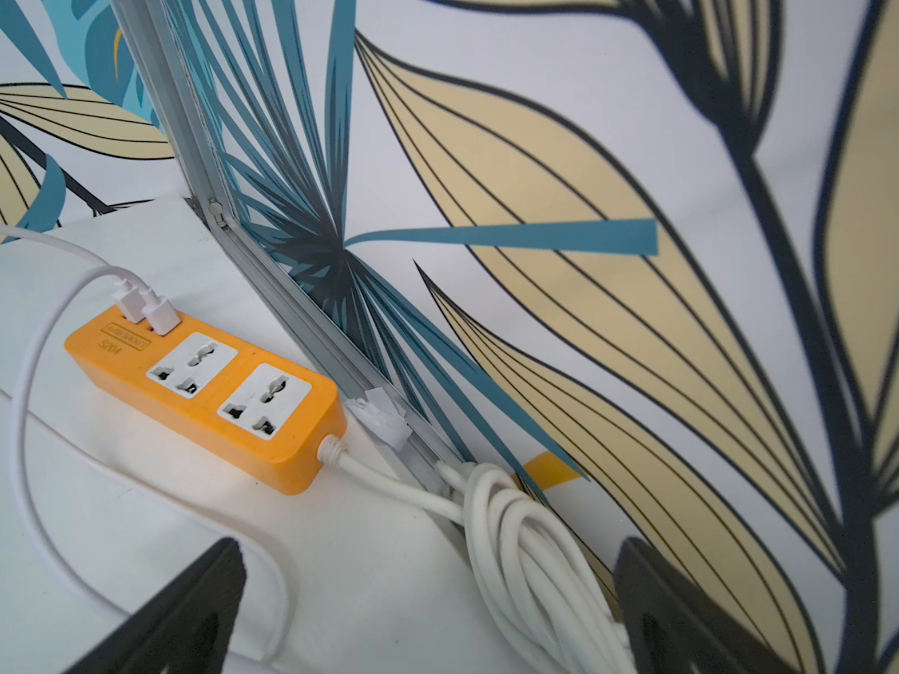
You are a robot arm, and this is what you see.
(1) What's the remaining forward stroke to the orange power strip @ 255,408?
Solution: 9.2 centimetres
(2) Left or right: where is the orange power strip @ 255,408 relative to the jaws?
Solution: left
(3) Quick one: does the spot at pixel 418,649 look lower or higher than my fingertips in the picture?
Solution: lower
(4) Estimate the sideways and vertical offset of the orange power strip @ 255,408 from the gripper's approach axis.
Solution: 8.6 centimetres left, 2.6 centimetres down
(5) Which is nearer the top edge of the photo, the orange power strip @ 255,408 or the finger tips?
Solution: the orange power strip @ 255,408
